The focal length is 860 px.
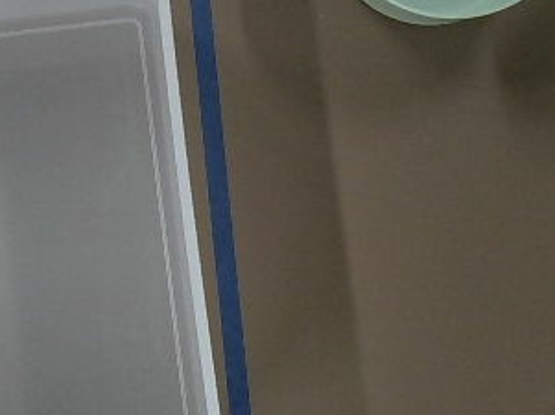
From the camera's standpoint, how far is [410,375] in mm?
416

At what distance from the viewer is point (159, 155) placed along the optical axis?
0.416m

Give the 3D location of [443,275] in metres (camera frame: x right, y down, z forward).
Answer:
(0.080, 0.033, 0.422)

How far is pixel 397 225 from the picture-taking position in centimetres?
42.3

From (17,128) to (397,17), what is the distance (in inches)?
7.57

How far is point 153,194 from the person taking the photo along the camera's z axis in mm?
413

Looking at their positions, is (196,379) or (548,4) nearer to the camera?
(196,379)

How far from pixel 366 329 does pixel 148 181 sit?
128 millimetres

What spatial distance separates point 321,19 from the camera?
43.1 cm

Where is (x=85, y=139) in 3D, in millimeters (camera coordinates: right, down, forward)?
(-93, -33, 413)

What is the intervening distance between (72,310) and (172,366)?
5.5 centimetres

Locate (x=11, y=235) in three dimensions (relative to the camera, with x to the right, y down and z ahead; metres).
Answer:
(-0.128, 0.013, 0.404)

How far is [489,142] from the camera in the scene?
0.431 meters

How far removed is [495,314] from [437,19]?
144 millimetres

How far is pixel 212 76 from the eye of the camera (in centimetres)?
42.3

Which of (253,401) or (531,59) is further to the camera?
(531,59)

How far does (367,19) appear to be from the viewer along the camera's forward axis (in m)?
0.433

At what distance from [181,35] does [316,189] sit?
0.101 meters

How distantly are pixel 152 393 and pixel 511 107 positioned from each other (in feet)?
0.740

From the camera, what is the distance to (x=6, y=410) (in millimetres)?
397
